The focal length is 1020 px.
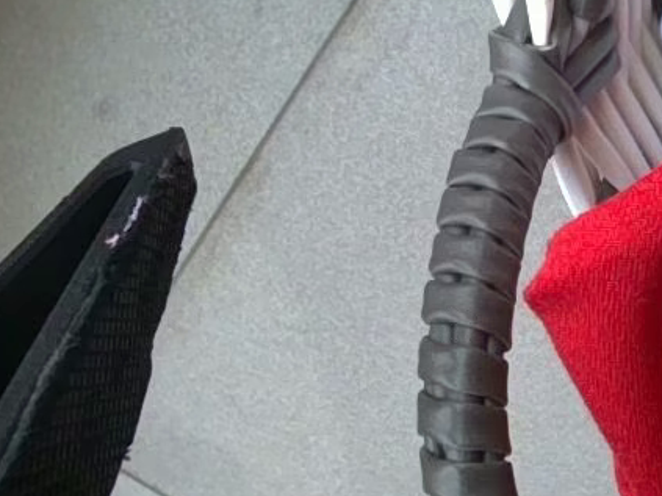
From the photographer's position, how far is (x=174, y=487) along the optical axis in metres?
0.74

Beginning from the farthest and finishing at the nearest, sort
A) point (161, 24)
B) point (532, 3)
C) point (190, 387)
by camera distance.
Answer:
point (190, 387) > point (161, 24) > point (532, 3)

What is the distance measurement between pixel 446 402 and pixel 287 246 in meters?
0.47

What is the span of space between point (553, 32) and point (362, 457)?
0.55 m

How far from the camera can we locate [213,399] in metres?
0.69

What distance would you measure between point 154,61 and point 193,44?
1.03 inches

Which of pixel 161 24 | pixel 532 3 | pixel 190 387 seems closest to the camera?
pixel 532 3

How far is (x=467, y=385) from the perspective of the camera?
13.5cm

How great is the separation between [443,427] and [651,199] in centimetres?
4.3

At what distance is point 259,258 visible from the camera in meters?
0.61

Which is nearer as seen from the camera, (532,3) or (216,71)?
(532,3)

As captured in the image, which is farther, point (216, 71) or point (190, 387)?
point (190, 387)

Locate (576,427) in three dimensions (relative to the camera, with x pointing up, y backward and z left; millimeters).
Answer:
(-111, -617, -151)

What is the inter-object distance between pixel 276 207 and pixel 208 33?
0.11 metres

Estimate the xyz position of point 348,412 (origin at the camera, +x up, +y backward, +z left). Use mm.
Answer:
(-104, -660, -12)

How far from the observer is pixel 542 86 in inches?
5.90

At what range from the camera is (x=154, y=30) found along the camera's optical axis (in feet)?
1.81

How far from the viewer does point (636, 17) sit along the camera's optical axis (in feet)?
0.57

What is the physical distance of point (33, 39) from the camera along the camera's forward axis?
1.886 ft

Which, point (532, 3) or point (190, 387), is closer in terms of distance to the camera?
point (532, 3)

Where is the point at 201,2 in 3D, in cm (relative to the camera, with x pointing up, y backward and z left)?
(12.7, -53.4, 6.6)

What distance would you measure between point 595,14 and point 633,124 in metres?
0.03

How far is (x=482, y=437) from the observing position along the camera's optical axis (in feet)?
0.44
